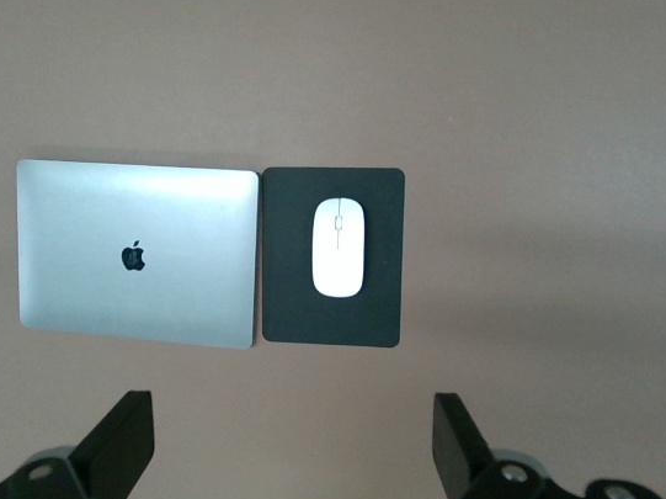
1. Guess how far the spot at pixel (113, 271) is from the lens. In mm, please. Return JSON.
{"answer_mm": 574}
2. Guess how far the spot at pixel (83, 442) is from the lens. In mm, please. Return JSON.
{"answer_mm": 117}
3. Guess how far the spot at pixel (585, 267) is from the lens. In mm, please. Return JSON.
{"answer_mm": 536}
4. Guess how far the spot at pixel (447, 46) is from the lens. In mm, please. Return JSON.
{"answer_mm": 517}
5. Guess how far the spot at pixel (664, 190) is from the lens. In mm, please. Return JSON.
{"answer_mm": 519}
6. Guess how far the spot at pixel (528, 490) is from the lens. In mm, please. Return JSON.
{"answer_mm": 101}
